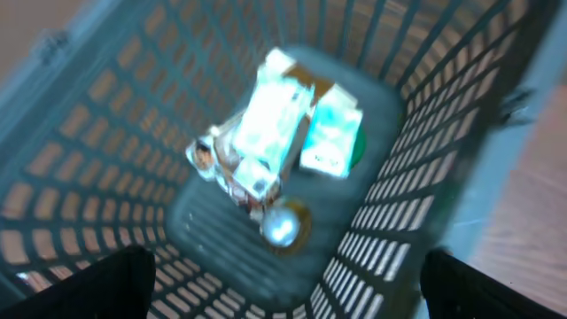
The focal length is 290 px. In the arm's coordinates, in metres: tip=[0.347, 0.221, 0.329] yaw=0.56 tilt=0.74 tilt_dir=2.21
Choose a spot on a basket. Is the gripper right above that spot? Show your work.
Basket: at (138, 78)
Where the gripper would land: (297, 247)
Offset right in the image ≈ -0.143 m
Offset up in the image ≈ 0.150 m
Image right, in the arm's axes = (cos(yaw), sin(yaw)) = (cos(0.56), sin(0.56)) = (0.847, 0.531)
Image up, in the arm's axes = (-sin(yaw), cos(yaw)) = (-0.531, 0.847)
Move = offset right × image right + offset up × image up = -0.143 × (0.847, 0.531) + 0.150 × (-0.531, 0.847) = (-0.201, 0.051) m
Target = tip + move = (0.347, 0.221) + (-0.201, 0.051) = (0.146, 0.272) m
Distance to move = √((-0.201)² + 0.051²) = 0.207 m
Lined up (within 0.02 m)? 0.207 ≥ 0.02, so no
